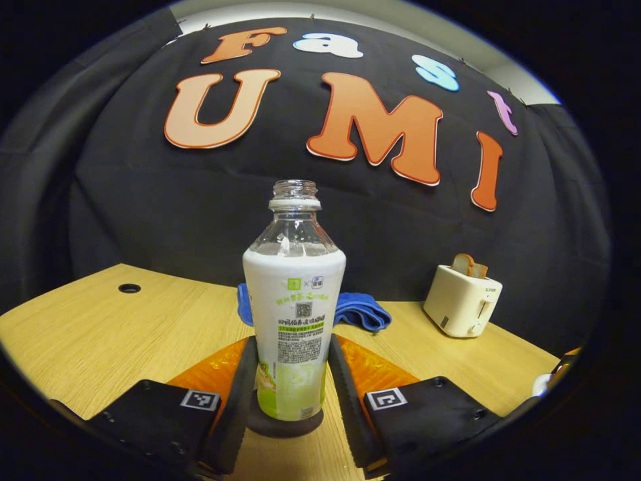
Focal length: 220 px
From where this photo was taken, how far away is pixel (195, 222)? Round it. It's about 0.44 metres away.
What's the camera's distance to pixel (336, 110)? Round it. Around 0.44 metres.
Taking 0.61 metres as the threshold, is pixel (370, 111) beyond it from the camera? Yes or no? no
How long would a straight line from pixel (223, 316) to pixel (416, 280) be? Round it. It's about 0.52 metres.
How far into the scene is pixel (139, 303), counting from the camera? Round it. Depth: 0.29 metres.
